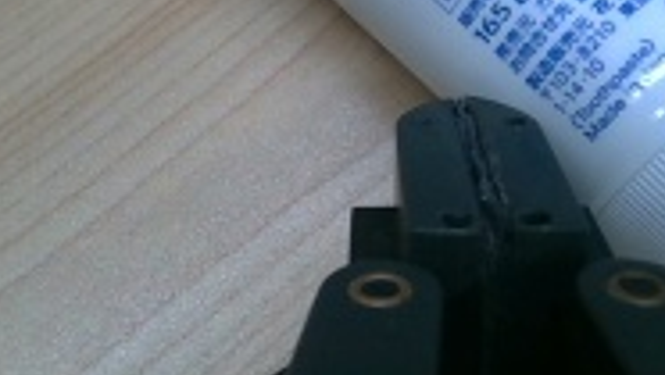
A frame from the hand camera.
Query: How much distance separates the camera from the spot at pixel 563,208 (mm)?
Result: About 77 millimetres.
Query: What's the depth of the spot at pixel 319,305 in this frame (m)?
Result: Looks like 0.071 metres.
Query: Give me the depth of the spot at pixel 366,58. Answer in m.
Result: Roughly 0.129 metres from the viewpoint.
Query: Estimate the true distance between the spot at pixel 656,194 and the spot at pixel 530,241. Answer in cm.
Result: About 3.0 centimetres, straight-line.
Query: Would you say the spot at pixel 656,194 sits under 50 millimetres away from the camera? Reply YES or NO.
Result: NO.
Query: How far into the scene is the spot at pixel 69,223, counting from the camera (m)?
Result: It's roughly 0.122 metres from the lens.
